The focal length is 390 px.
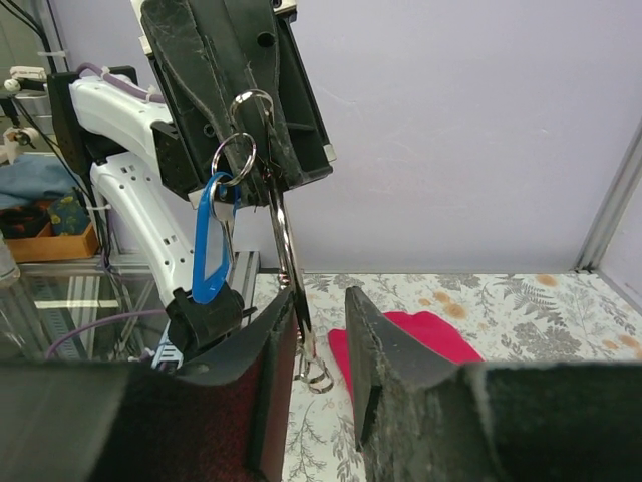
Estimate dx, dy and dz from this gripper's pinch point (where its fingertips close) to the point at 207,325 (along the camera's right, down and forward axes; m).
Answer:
(-0.139, 0.077, 0.318)

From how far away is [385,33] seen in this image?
24.36 inches

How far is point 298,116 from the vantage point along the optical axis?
19.1 centimetres

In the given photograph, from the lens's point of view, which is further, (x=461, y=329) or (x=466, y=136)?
(x=466, y=136)

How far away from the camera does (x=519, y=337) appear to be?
0.643 meters

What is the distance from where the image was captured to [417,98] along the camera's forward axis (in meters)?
0.675

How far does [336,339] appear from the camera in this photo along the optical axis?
0.607 metres

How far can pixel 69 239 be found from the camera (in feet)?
2.482

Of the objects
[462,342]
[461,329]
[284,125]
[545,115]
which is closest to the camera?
[284,125]

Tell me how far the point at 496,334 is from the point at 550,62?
46.4 centimetres

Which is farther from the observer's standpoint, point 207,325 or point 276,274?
point 276,274

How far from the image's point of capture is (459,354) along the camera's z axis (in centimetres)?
56.1

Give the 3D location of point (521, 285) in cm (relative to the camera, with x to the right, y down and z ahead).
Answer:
(38.5, 7.9, 76.5)

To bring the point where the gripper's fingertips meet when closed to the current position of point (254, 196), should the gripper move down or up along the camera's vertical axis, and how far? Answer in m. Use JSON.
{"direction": "up", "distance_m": 0.034}

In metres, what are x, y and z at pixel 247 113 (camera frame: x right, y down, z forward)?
(-0.027, -0.046, 0.138)

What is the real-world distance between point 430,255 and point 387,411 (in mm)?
820

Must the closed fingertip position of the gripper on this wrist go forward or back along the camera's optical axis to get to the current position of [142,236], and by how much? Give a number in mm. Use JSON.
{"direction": "forward", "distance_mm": 323}

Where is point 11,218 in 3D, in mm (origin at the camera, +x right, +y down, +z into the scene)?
(-624, -54, 774)

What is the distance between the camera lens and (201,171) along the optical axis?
0.651ft

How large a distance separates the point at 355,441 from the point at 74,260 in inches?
25.52

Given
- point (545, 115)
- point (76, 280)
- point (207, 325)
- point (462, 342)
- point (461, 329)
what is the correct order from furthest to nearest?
point (76, 280), point (545, 115), point (461, 329), point (462, 342), point (207, 325)

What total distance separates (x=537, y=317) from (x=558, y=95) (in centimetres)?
39.0

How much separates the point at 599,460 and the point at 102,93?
1.544 ft

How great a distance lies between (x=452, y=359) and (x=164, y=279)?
409 millimetres

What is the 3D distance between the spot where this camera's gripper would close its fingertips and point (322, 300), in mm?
561

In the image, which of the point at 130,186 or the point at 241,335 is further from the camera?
the point at 130,186

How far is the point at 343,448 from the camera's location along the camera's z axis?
47.3cm
